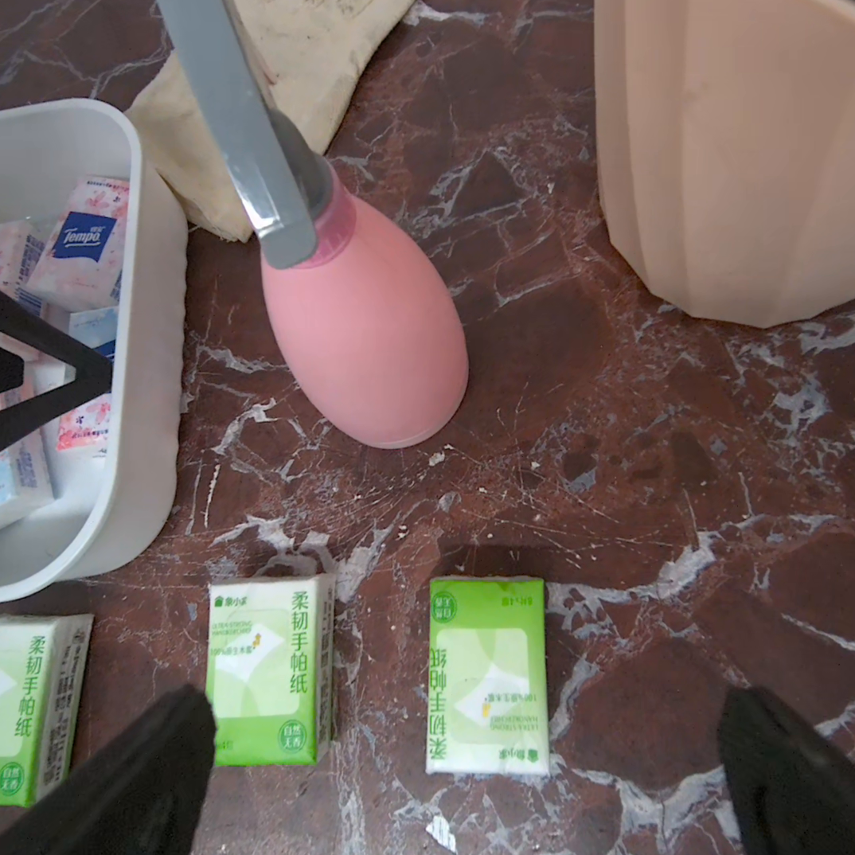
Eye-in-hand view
<question>Find the true width of the green pack @ (x=486, y=733). Report lengths in centimetres.</question>
<answer>roughly 5.0 centimeters</answer>
<question>Find which of the green pack @ (x=486, y=733) and the pink spray bottle @ (x=358, y=299) lies farther from the camera.</question>
<answer>the green pack</answer>
